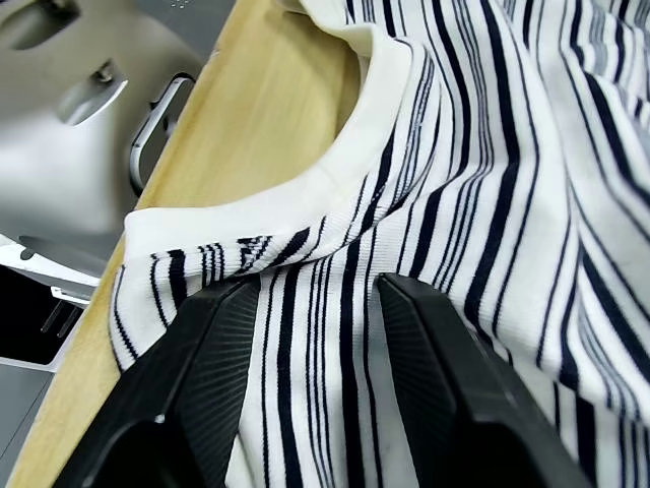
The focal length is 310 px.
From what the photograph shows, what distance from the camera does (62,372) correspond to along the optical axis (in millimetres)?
84

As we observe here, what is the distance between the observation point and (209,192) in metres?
0.108

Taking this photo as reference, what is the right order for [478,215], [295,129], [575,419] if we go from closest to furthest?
1. [575,419]
2. [478,215]
3. [295,129]

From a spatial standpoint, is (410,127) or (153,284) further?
(410,127)

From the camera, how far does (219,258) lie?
90 mm

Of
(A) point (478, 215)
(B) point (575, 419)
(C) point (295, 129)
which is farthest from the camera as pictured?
(C) point (295, 129)

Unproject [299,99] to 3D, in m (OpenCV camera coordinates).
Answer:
(-0.011, -0.070, 0.133)

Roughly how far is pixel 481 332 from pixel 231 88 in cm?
13.1

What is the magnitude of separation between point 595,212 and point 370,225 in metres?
0.068

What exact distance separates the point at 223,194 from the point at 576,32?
6.48 inches

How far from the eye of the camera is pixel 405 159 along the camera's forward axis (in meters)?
0.112

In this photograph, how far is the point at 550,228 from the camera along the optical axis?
0.085m

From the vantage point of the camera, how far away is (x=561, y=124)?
111 mm

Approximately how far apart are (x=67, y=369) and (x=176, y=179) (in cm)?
6.6

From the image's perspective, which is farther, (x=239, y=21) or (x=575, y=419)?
(x=239, y=21)

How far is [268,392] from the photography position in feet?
0.290

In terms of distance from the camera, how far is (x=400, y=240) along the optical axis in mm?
99

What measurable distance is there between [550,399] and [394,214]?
65 millimetres

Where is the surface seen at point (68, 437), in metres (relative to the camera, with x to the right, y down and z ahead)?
(-0.068, 0.046, 0.080)

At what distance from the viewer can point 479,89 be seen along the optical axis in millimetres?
120

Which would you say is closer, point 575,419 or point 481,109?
point 575,419

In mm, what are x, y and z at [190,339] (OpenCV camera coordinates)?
(-27, 16, 62)
